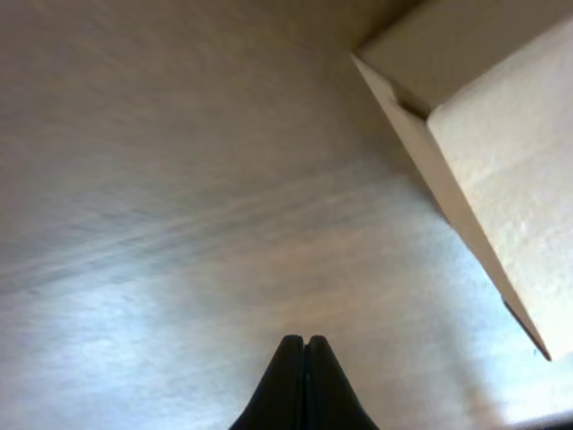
The distance between the lens and the point at [482, 92] is 10.0 centimeters.
Checking the point at [506, 172] against the point at [387, 283], the farther from the camera turns out to be the point at [387, 283].
From where the picture was taken, the point at [170, 65] is about 18.9 centimeters away.
The camera sees the point at [402, 241] at a depth of 24.9 centimeters.
